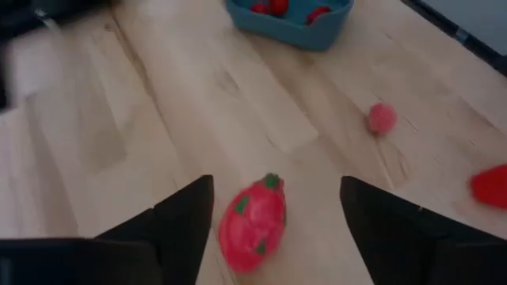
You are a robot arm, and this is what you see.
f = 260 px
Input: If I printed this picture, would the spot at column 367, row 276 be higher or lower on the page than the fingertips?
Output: lower
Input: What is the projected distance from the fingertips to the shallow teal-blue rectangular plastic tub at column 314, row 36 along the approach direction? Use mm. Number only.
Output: 203
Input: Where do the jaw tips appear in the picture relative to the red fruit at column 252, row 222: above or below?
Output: above
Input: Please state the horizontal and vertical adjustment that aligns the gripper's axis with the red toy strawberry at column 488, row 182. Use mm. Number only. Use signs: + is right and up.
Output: (+181, -45)
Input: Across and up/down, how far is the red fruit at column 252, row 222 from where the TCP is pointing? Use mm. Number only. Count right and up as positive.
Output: (-12, -59)
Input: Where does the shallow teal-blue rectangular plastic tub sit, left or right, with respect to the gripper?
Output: right
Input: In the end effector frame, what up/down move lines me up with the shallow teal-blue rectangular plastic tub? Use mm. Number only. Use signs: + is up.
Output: +71
